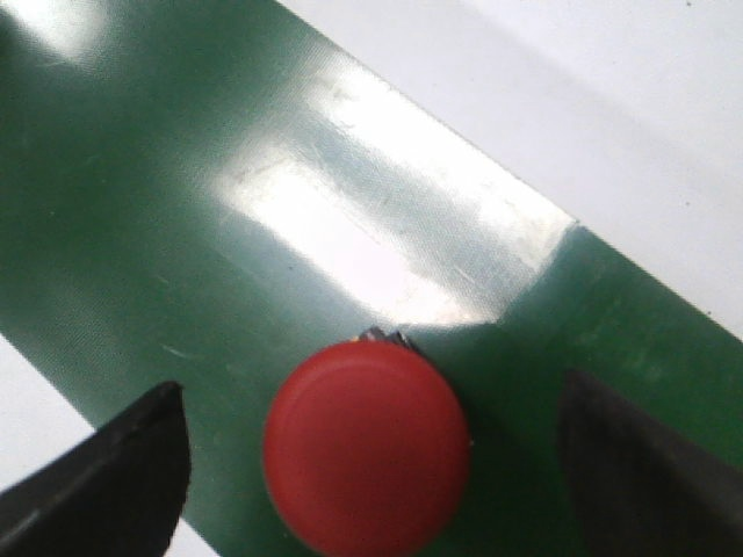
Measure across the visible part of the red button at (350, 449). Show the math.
Actual size ≈ 4.5 cm
Opposite edges: (264, 449), (468, 449)
Size in the image = 468 - 264 = 204 px
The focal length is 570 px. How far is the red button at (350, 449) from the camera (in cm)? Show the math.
Distance = focal length * actual size / size in the image = 570 * 4.5 / 204 = 12.6 cm
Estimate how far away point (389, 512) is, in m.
0.117
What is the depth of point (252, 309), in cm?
18.6
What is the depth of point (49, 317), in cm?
19.4
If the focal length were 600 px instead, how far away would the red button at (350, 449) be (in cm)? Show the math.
Distance = focal length * actual size / size in the image = 600 * 4.5 / 204 = 13.2 cm
